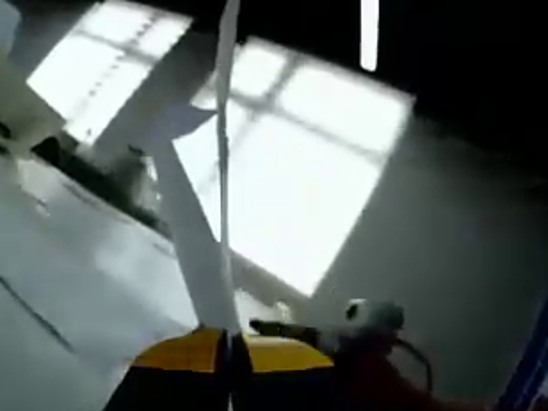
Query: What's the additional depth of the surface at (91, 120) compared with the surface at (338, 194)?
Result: roughly 60 cm
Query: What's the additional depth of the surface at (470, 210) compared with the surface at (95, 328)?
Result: roughly 221 cm
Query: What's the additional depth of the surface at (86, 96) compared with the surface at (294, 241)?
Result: roughly 80 cm
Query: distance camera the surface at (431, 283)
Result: roughly 233 cm
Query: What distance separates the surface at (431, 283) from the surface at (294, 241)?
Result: roughly 100 cm
